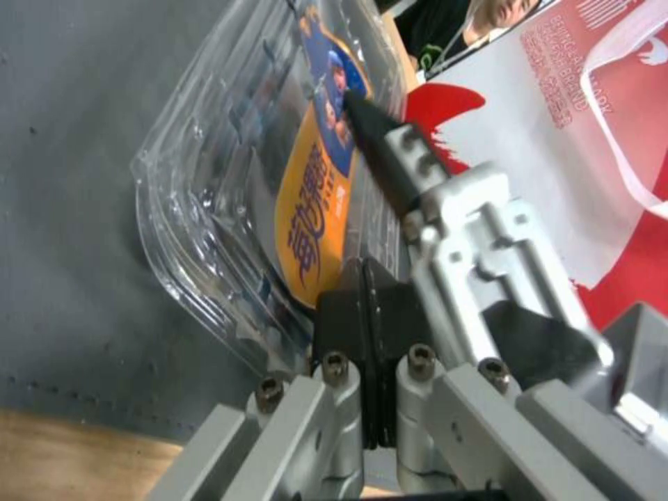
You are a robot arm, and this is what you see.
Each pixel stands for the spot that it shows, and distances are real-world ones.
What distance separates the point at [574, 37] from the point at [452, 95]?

roughly 4.0 inches

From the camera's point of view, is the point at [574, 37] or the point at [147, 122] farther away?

The point at [574, 37] is farther.

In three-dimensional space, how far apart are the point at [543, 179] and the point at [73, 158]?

It's about 11.3 inches.

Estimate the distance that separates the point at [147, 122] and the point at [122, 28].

Somewhere around 0.9 inches.

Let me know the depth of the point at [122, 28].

Close to 4.0 inches.

